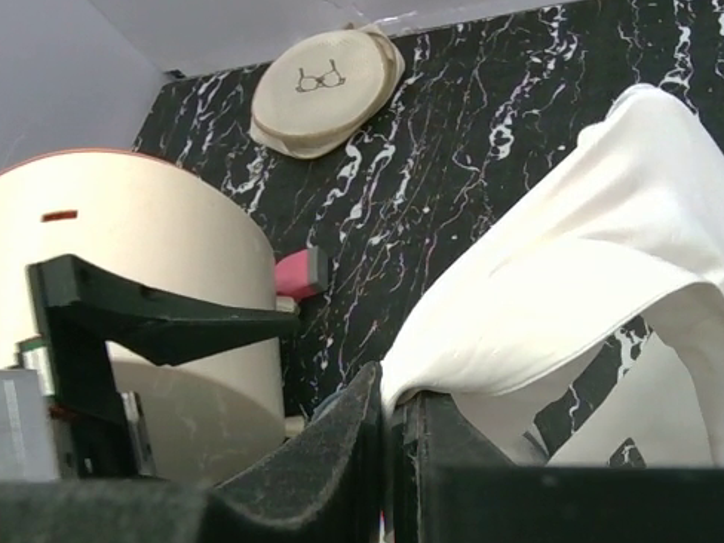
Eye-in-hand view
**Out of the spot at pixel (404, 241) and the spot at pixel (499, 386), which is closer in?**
The spot at pixel (499, 386) is in front.

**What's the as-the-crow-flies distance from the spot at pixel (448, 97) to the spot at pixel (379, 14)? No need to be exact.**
~19 cm

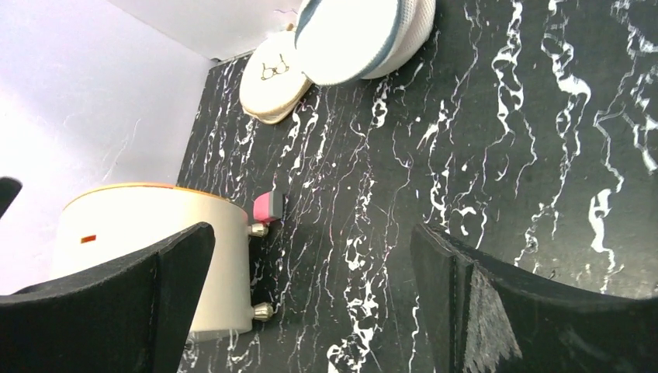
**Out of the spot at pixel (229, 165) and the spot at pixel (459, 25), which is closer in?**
The spot at pixel (459, 25) is in front.

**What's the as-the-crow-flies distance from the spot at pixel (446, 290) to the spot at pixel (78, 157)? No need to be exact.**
~82 cm

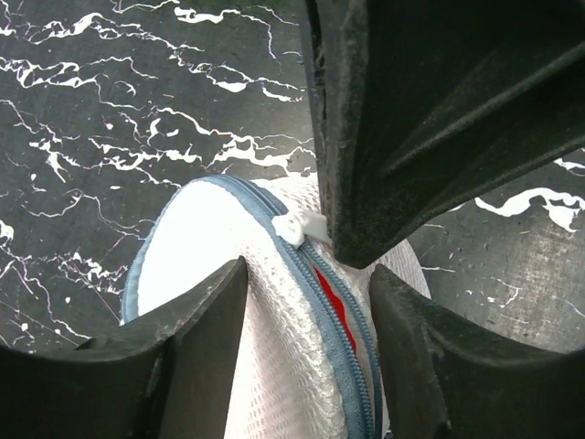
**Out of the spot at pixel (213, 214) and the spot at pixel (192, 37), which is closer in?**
The spot at pixel (213, 214) is in front.

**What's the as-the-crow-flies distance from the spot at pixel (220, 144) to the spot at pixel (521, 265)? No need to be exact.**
~24 cm

